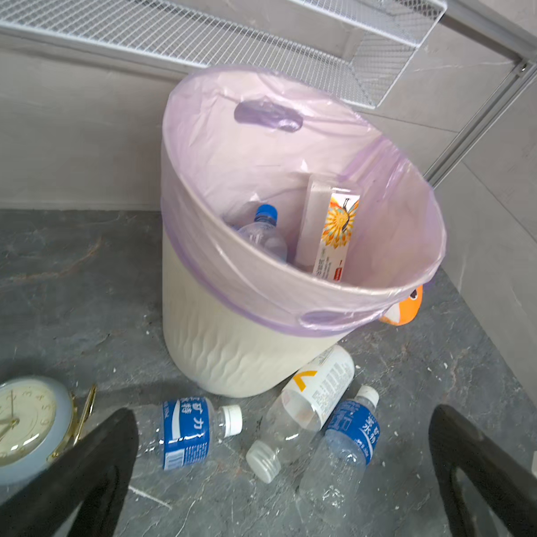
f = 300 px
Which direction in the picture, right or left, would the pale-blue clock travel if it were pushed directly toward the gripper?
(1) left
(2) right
2
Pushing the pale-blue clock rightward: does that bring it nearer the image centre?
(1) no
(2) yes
2
